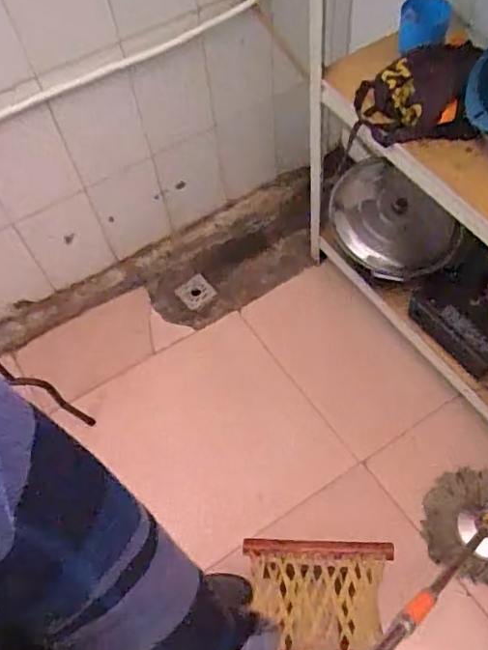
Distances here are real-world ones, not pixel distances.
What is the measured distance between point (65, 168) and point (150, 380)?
563 millimetres

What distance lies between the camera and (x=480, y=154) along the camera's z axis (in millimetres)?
1085

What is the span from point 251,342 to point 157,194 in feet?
1.609

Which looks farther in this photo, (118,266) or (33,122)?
(118,266)

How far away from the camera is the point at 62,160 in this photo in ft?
4.891

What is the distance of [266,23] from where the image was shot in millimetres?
1404

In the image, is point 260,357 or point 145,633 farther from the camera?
point 260,357

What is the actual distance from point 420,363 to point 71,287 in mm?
1010

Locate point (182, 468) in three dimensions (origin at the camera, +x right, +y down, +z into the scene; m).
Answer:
(-0.157, 0.383, 1.429)

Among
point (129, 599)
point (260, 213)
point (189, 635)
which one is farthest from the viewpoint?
point (260, 213)

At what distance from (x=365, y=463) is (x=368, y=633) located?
494 mm

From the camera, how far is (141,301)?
1.717m

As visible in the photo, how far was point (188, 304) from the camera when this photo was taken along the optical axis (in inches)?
67.30

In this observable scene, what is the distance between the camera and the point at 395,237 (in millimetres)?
1454

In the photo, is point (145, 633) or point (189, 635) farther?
point (189, 635)

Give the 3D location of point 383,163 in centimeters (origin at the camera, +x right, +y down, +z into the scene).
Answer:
(35.2, -38.5, 143.7)

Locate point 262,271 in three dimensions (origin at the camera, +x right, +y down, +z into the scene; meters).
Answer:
(0.064, -0.144, 1.734)

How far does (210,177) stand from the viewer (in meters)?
1.716

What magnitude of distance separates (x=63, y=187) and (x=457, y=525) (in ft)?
4.212

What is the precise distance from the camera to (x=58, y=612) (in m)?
0.285

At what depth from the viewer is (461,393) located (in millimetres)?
1326

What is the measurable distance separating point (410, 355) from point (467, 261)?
0.923ft

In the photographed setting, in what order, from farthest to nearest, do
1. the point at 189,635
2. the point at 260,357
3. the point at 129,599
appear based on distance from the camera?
the point at 260,357
the point at 189,635
the point at 129,599
